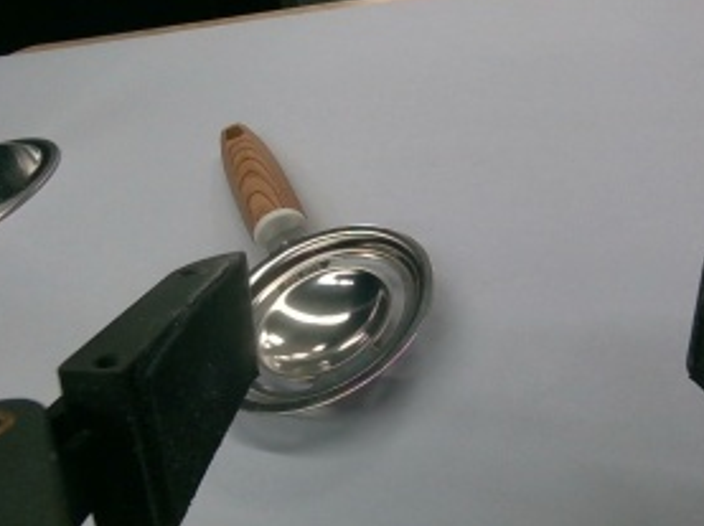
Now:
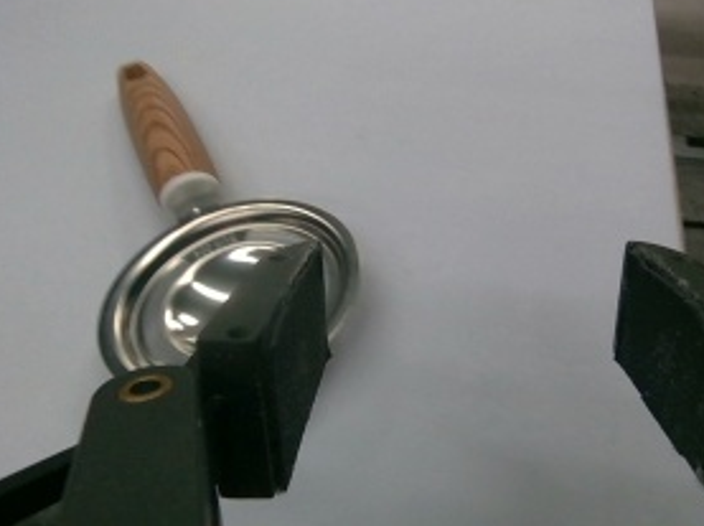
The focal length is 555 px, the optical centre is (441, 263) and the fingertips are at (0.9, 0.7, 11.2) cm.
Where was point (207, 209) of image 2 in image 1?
[294, 241]
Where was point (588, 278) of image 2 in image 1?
[676, 295]
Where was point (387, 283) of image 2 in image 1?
[462, 295]
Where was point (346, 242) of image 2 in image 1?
[421, 260]
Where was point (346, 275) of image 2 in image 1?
[421, 290]
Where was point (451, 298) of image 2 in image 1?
[525, 309]
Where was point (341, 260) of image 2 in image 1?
[417, 276]
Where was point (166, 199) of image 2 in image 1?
[258, 236]
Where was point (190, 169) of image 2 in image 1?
[278, 207]
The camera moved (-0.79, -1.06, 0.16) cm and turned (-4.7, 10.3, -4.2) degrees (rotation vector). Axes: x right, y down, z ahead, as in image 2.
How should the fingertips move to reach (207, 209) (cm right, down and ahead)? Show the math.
In image 1: (294, 241)
Lens distortion: small
Corrected for the turn = (294, 241) rotated by (4.7, -10.3, 4.2) degrees = (183, 177)
Shift in y = 177 − 209 = -32 px
Pixels from centre = 177 − 263 = -86 px
Depth = (focal length × move down − pixels from centre × move ahead) / shift = (555 × (-1.06) − (-86) × 0.16) / (-32) = (-588.3 − (-13.76)) / (-32) = -574.54 / (-32) = 18.0 cm
Right of the camera = (x − centre x) × depth / focal length = (207 − 441) × 18.0 / 555 = -7.6 cm
Down from the camera = (y − centre y) × depth / focal length = (209 − 263) × 18.0 / 555 = -1.8 cm
From the fingertips = (right, down, depth) − fingertips = (-7.6, -1.8, 18.0) − (0.9, 0.7, 11.2) = (-8.5, -2.5, 6.8) cm
Between the fingers? no
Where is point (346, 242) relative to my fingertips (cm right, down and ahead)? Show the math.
In image 1: (421, 260)
Lens distortion: small
Corrected for the turn = (421, 260) rotated by (4.7, -10.3, 4.2) degrees = (321, 208)
Shift in y = 208 − 242 = -34 px
Pixels from centre = 208 − 263 = -55 px
Depth = (focal length × move down − pixels from centre × move ahead) / shift = (555 × (-1.06) − (-55) × 0.16) / (-34) = (-588.3 − (-8.8)) / (-34) = -579.5 / (-34) = 17.0 cm
Right of the camera = (x − centre x) × depth / focal length = (346 − 441) × 17.0 / 555 = -2.9 cm
Down from the camera = (y − centre y) × depth / focal length = (242 − 263) × 17.0 / 555 = -0.6 cm
From the fingertips = (right, down, depth) − fingertips = (-2.9, -0.6, 17.0) − (0.9, 0.7, 11.2) = (-3.8, -1.3, 5.8) cm
Between the fingers? no
